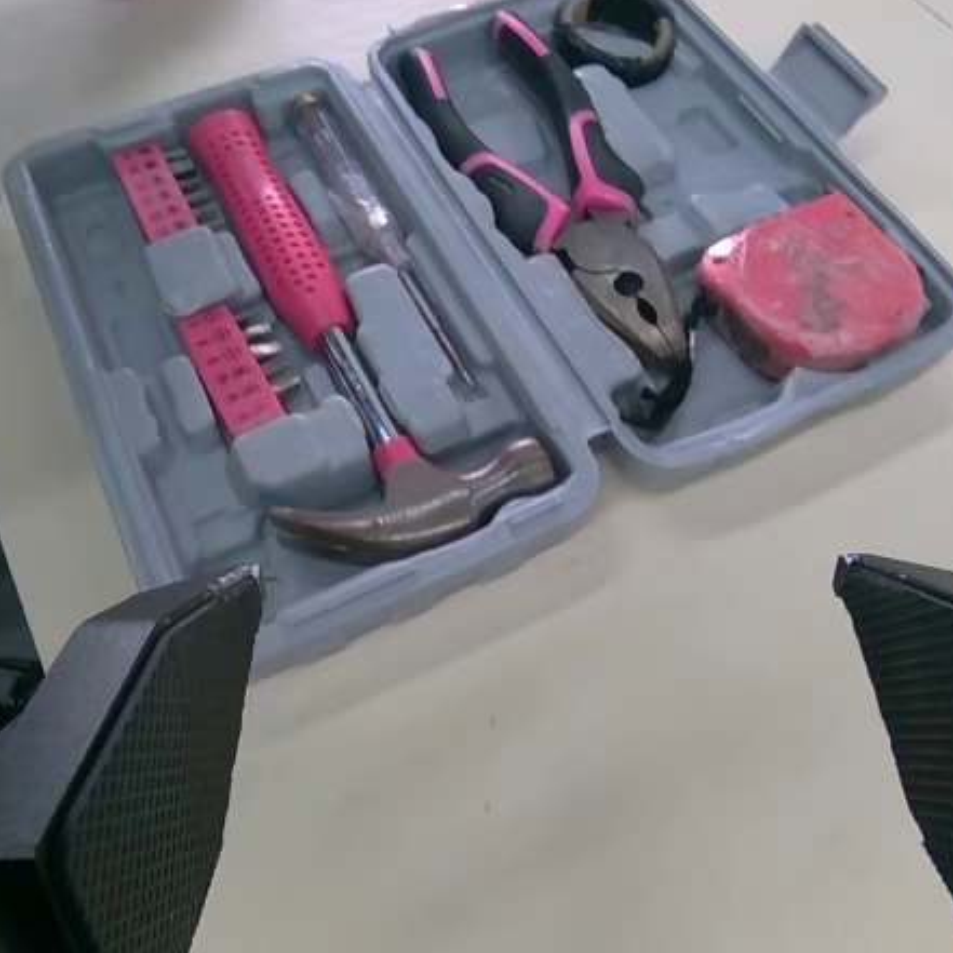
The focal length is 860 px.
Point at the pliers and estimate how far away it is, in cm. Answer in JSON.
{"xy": [612, 266], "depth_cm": 25.9}
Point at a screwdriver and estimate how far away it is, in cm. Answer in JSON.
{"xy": [377, 234], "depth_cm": 26.8}
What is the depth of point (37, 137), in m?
0.311
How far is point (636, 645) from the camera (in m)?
0.224
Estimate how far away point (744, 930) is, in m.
0.195
